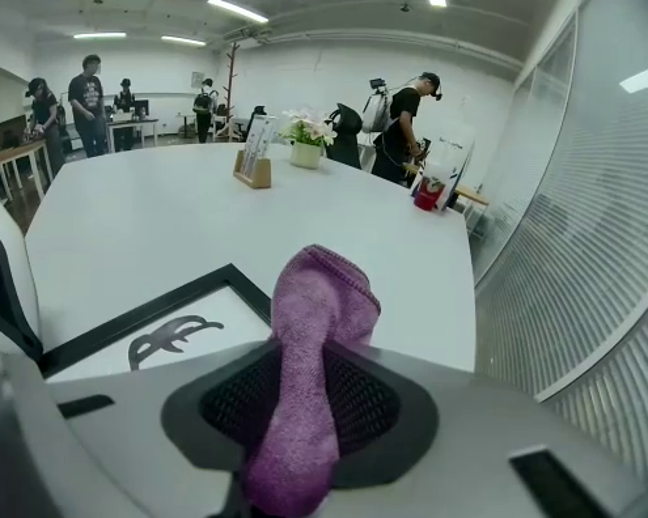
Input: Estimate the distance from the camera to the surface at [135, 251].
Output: about 154 millimeters
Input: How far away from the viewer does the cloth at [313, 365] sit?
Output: about 105 millimeters
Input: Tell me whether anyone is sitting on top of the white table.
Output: No, nobody is sitting on the white table.
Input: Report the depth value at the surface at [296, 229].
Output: about 271 millimeters
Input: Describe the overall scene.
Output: A gripper holds a purple cloth in front of a white table in a bright room with white walls. The table has a black-framed item, a potted plant with flowers and a few other things on it. Several people in dark clothes stand in the background, and a slatted or ribbed glass partition runs along the right side.
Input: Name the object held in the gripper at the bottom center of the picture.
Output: A purple cloth
